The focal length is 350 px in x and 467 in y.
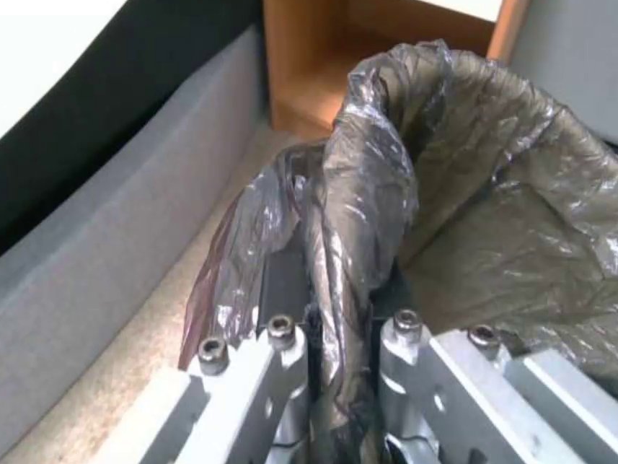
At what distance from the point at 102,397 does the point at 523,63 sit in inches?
35.98

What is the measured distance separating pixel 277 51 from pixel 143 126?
12.49 inches

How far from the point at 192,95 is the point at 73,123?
0.187 meters

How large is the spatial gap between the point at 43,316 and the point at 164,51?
309mm

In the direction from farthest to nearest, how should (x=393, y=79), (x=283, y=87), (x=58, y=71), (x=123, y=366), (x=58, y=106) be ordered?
(x=283, y=87), (x=123, y=366), (x=58, y=106), (x=58, y=71), (x=393, y=79)

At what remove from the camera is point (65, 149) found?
41.3cm

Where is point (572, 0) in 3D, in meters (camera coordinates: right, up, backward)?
(0.480, 0.317, -0.665)

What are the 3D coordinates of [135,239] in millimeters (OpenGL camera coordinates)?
(-262, -8, -523)

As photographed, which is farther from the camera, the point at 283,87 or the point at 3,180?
the point at 283,87

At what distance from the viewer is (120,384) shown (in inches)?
20.39

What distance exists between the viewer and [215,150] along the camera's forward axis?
633 millimetres

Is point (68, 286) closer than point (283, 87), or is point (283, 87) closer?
point (68, 286)

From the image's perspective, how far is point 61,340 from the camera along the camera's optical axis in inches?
18.36

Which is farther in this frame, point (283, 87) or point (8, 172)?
point (283, 87)

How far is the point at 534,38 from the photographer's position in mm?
728

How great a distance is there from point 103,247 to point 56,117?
0.145 metres

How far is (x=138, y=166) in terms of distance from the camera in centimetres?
49.6

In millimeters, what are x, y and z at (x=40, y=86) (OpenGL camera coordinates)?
(-251, 102, -318)

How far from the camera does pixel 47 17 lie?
12.10 inches

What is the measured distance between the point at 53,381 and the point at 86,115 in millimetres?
282

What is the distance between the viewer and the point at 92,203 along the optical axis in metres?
0.456

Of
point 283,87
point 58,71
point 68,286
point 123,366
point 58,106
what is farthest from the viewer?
point 283,87

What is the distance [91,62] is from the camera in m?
0.404
